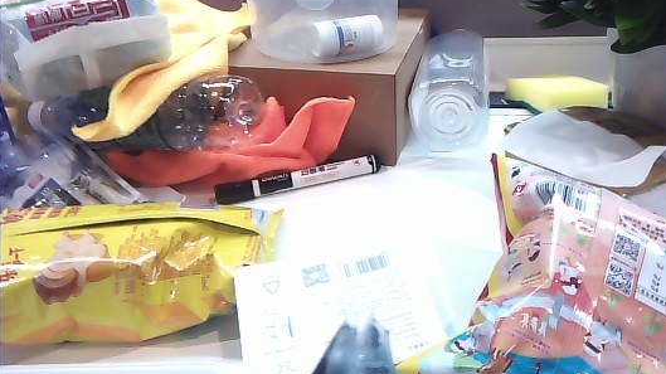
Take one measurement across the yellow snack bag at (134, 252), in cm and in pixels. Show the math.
Physical span ≈ 8.7 cm
Edge pixels: (134, 204), (136, 340)
Span in the image = √((136 - 134)² + (340 - 204)²) = 136 px
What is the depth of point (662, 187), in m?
0.373
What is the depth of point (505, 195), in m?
0.325
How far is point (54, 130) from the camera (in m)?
0.534
